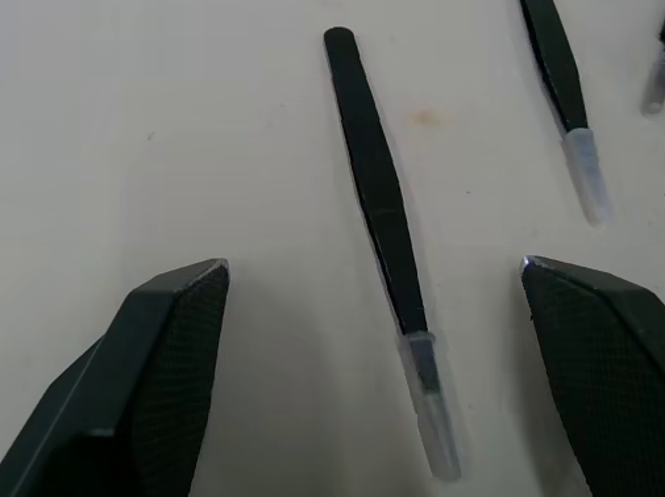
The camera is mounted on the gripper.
From where the picture was taken, pixel (267, 171) is about 11.2 centimeters away.
The distance from the camera to pixel (620, 331) comes out to 6.9 centimeters.
Measured from the camera, pixel (203, 345) is 8.1 centimeters away.
Seen from the camera, pixel (237, 296) lies at a depth of 10.4 centimeters.
